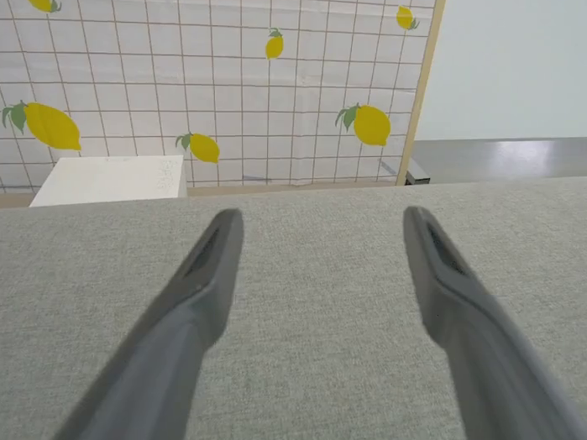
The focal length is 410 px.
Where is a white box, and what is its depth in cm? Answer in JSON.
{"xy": [86, 179], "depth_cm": 71.8}
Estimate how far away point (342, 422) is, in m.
0.165
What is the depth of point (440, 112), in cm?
107.0
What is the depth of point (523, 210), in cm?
32.4
